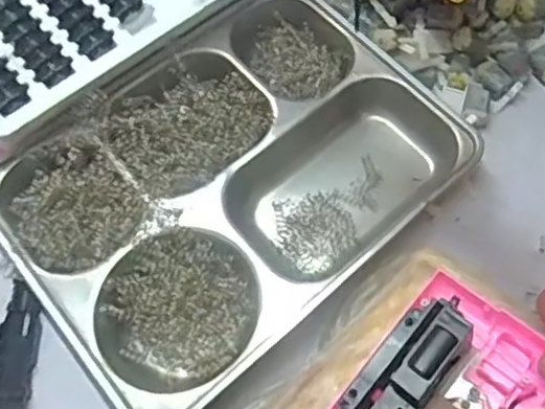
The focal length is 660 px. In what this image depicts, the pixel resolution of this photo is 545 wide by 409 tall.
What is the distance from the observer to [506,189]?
0.461 metres

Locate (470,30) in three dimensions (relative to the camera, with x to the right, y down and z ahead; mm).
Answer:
(152, -134, 486)

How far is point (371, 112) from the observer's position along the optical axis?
0.488 metres

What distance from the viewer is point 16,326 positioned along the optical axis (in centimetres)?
45.0

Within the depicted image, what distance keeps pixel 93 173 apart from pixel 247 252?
0.117 m

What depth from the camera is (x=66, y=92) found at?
17.97 inches

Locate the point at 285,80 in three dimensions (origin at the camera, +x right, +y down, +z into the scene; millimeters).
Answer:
(10, -93, 488)

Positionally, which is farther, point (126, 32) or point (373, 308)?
point (126, 32)

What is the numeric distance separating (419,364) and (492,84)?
239mm

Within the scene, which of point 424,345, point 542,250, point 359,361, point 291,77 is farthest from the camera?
point 291,77

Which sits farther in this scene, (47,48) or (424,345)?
(47,48)

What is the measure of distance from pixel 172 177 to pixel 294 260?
9.9cm

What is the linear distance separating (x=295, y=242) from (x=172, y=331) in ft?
0.319

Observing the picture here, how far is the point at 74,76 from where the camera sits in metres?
0.458

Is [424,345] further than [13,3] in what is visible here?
No

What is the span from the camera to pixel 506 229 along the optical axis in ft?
1.475

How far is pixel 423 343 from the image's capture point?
353 millimetres

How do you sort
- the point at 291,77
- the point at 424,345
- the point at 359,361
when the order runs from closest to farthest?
the point at 424,345, the point at 359,361, the point at 291,77

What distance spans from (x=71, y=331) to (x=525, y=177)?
31.8cm

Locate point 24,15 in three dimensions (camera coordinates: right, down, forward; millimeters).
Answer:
(-166, -128, 456)

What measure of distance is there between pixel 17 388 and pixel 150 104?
0.198 metres

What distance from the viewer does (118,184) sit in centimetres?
44.9

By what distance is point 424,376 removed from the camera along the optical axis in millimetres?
345
